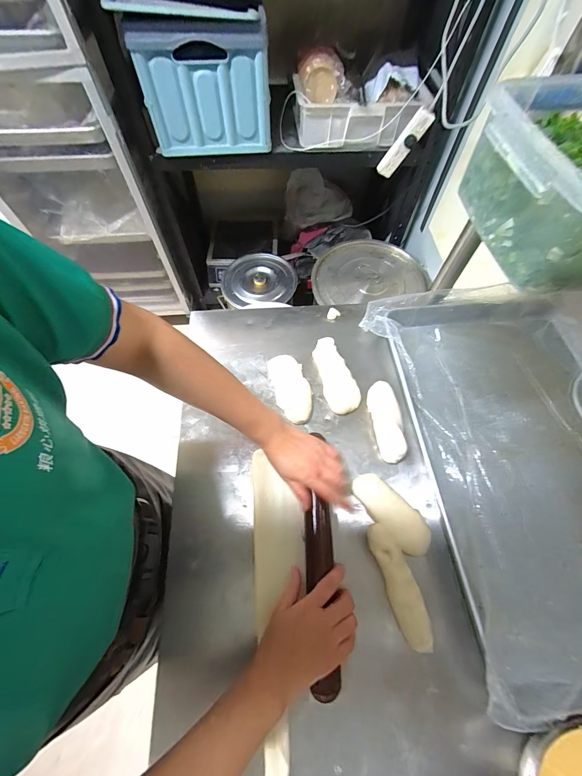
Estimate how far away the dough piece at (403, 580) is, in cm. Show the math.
Edges: (376, 523), (425, 653)
Real size ≈ 18.9 cm
Apparent size = sqrt((425 - 376)^2 + (653 - 523)^2) = 139 px
Focal length ≈ 300 px
Depth = focal length * real size / apparent size = 300 * 18.9 / 139 = 40.8 cm
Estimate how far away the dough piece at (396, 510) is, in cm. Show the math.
Edges: (355, 478), (427, 552)
Real size ≈ 16.0 cm
Apparent size = sqrt((427 - 355)^2 + (552 - 478)^2) = 103 px
Depth = focal length * real size / apparent size = 300 * 16.0 / 103 = 46.6 cm
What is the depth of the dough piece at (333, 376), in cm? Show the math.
Edges: (318, 340), (350, 413)
Real size ≈ 15.0 cm
Apparent size = sqrt((350 - 318)^2 + (413 - 340)^2) = 80 px
Depth = focal length * real size / apparent size = 300 * 15.0 / 80 = 56.2 cm
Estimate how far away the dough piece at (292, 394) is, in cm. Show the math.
Edges: (281, 355), (303, 424)
Real size ≈ 13.7 cm
Apparent size = sqrt((303 - 281)^2 + (424 - 355)^2) = 72 px
Depth = focal length * real size / apparent size = 300 * 13.7 / 72 = 57.1 cm
